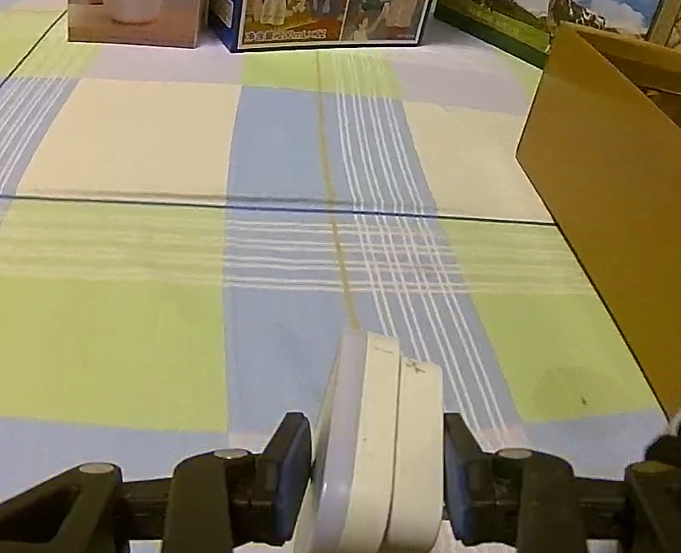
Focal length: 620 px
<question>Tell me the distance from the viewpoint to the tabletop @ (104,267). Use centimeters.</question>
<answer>34.0 centimeters.</answer>
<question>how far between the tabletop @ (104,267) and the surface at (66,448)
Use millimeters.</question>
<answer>123 millimeters.</answer>
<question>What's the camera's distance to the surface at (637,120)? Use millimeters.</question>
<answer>339 millimeters.</answer>
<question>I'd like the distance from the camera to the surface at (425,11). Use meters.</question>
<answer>0.640 meters.</answer>
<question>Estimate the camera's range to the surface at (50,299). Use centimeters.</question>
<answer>31.3 centimeters.</answer>
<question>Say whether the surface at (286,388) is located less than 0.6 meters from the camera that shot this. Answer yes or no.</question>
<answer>Yes.</answer>
